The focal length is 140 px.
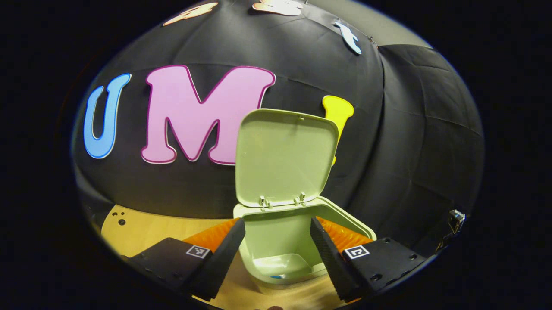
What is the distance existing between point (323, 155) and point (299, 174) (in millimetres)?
62

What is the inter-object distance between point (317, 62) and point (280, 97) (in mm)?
207

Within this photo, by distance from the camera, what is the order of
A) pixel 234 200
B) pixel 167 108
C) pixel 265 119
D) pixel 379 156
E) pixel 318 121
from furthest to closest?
pixel 379 156
pixel 234 200
pixel 167 108
pixel 318 121
pixel 265 119

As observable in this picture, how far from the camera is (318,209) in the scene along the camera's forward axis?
0.951 feet

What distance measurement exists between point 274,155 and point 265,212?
0.428ft

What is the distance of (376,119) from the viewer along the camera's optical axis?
1.666 ft

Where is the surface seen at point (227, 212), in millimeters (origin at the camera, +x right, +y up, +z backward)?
(-189, -236, -477)

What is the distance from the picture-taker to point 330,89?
382mm

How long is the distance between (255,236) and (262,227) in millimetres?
40

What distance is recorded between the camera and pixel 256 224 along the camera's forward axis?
0.265 metres

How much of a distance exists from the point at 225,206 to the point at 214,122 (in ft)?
1.102

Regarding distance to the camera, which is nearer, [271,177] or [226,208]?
[271,177]

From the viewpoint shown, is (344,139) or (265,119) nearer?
(265,119)

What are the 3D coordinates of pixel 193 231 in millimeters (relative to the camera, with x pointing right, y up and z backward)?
(-325, -325, -403)

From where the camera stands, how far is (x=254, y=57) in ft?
0.887

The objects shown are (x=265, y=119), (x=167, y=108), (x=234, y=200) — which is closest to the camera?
(x=265, y=119)

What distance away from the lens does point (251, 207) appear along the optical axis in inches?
9.54

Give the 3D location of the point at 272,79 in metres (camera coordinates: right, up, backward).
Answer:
(-0.008, 0.247, -0.319)

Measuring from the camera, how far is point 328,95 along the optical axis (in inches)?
15.34

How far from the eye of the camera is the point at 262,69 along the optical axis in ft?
0.970

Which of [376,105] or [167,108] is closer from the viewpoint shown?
[167,108]

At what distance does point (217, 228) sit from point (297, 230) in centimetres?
28.5

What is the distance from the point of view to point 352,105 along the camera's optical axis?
1.427 feet
